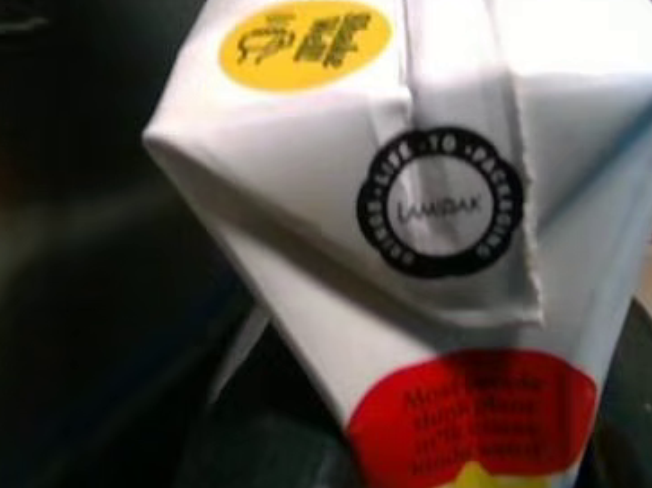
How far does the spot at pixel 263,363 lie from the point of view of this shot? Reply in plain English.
It's roughly 2.6 inches from the lens.
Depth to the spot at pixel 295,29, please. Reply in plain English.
Depth: 2.4 inches.
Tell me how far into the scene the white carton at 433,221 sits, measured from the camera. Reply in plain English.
It's 2.2 inches away.
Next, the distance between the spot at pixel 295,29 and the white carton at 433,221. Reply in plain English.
Looks like 0.8 inches.
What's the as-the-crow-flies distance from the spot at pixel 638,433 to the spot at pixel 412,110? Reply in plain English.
1.2 inches or so.
